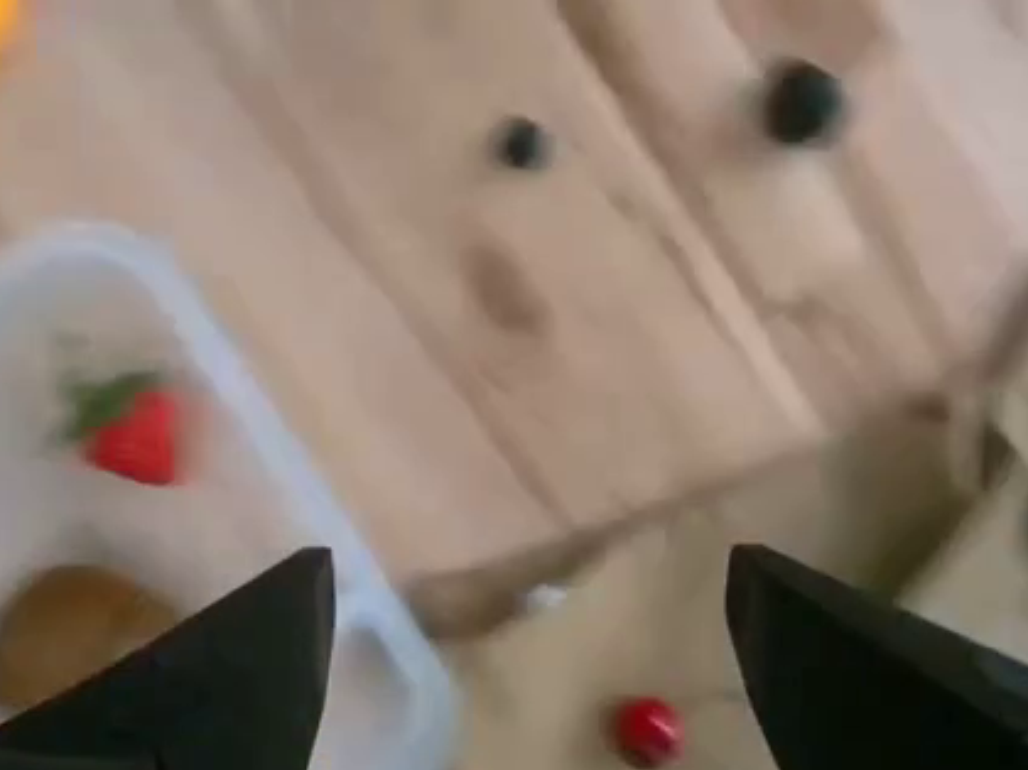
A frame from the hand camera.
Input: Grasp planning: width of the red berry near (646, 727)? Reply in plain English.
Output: The span of the red berry near (646, 727) from edge to edge is 24 millimeters.
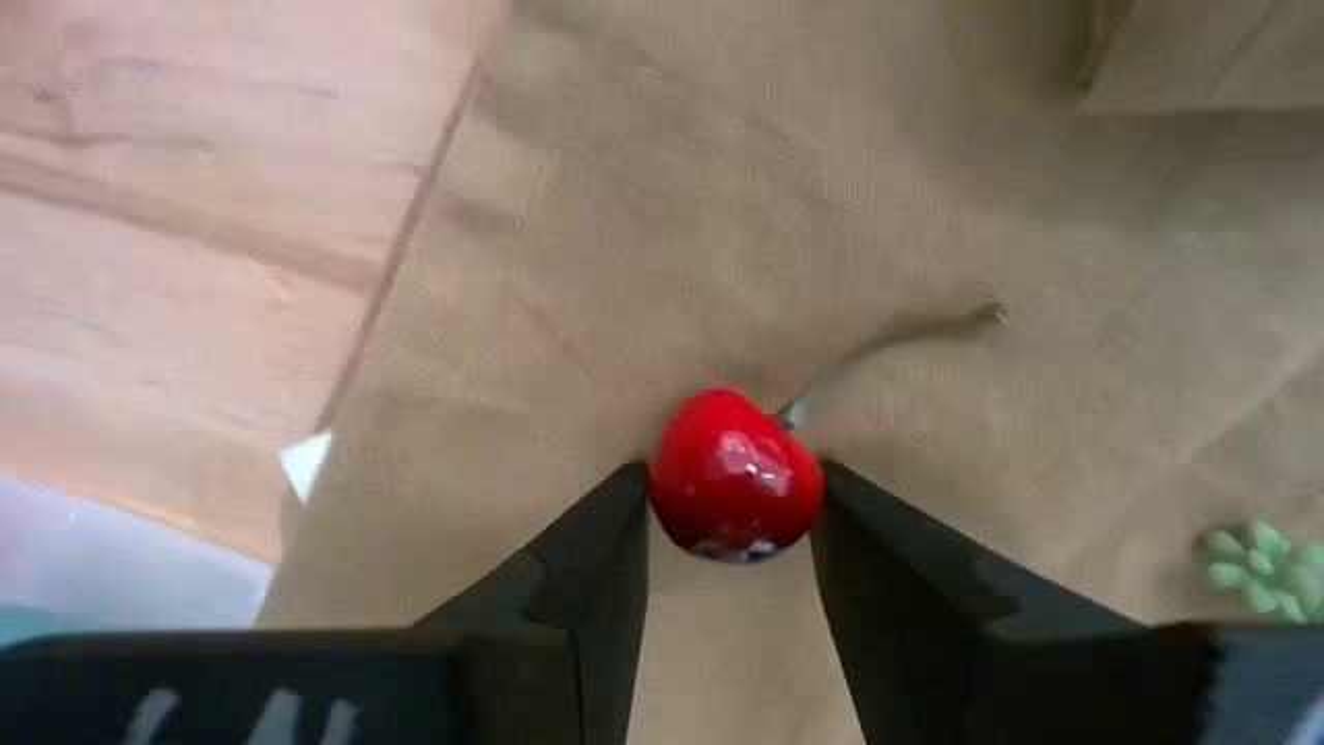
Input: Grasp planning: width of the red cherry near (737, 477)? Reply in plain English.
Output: The span of the red cherry near (737, 477) from edge to edge is 25 millimeters.
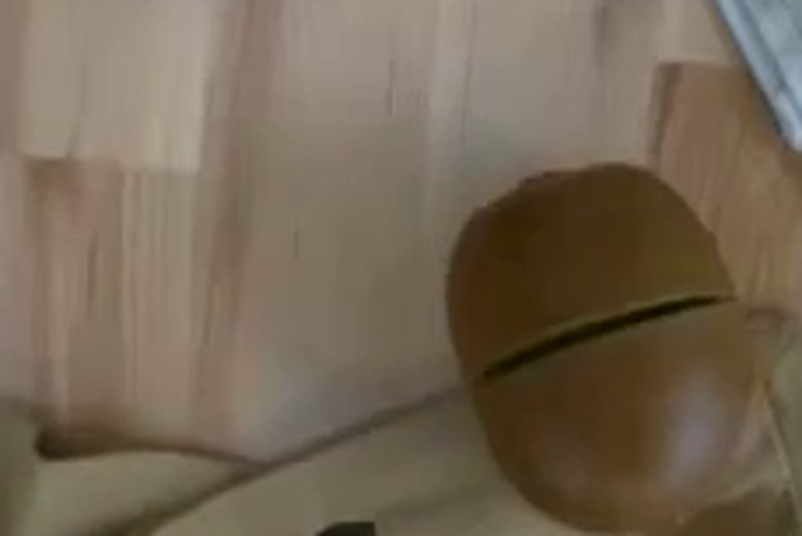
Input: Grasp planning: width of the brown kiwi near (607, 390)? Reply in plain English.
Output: The span of the brown kiwi near (607, 390) from edge to edge is 48 millimeters.
